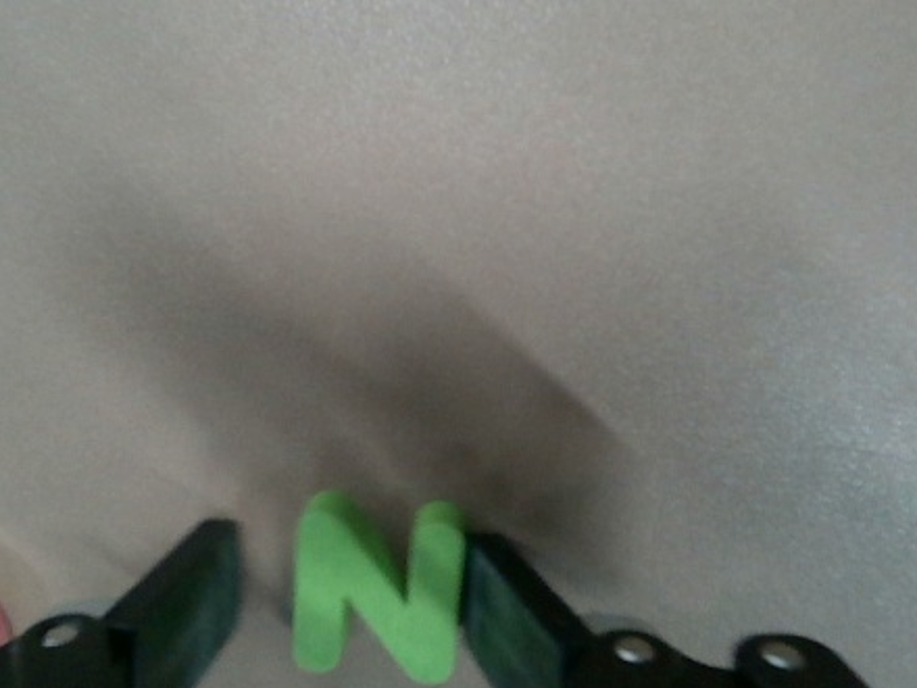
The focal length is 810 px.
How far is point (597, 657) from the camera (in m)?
0.11
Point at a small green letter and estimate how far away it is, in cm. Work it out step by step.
Location: (344, 563)
Edges: (297, 580), (459, 595)
Span in pixels = sqrt((459 - 297)**2 + (595 - 580)**2) = 163 px
Real span ~ 2.9 cm
Depth = focal length * real span / span in pixels = 810 * 2.9 / 163 = 14.4 cm
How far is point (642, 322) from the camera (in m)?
0.14
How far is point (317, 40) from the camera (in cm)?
13.4
